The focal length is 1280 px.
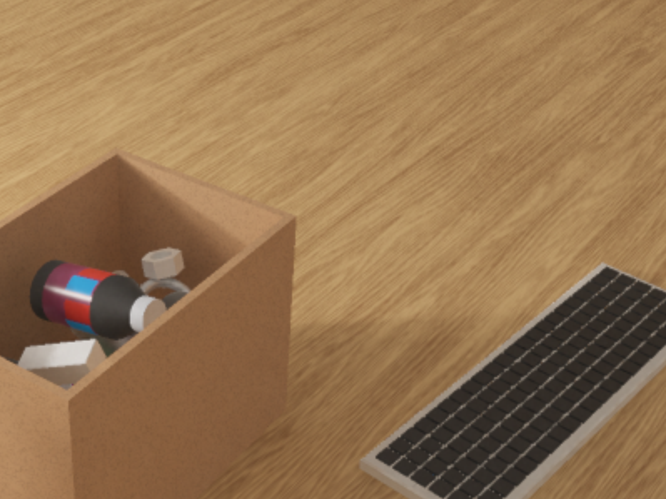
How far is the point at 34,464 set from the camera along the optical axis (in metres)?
0.946

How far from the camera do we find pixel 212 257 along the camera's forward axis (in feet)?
3.842

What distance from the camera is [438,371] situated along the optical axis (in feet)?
4.239

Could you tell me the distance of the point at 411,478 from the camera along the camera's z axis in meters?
1.140

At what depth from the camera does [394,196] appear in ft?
5.137

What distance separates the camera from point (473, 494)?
112.8 cm

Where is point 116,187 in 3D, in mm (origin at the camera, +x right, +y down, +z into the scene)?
(-204, -58, 1192)

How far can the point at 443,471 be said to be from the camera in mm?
1152

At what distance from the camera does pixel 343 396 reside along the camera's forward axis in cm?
124.9

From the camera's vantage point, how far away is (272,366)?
3.827 feet
